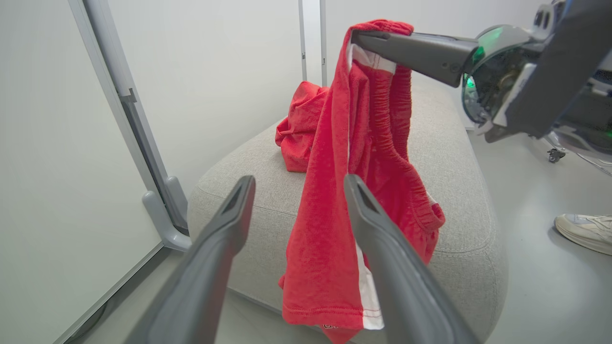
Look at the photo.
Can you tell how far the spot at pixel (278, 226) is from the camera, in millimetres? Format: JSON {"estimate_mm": 369}
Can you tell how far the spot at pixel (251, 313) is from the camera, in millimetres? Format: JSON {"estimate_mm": 566}
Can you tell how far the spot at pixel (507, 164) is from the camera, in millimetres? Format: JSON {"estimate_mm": 1045}
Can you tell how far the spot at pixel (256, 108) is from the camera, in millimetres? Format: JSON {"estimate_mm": 1086}
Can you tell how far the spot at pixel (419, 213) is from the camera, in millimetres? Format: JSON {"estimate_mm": 188}
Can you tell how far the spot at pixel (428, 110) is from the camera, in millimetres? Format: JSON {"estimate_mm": 681}
